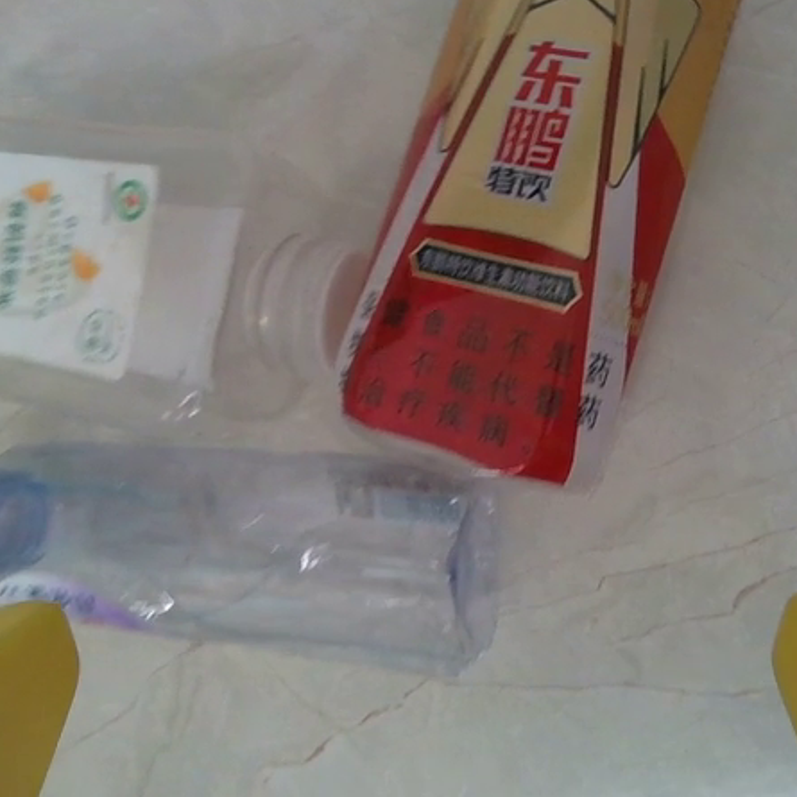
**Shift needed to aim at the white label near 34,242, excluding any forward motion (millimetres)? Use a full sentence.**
The planar move that aligns the end effector with the white label near 34,242 is 114 mm to the left and 15 mm up.

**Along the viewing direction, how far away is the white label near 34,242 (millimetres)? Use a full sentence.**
The distance from the camera to the white label near 34,242 is 207 mm.

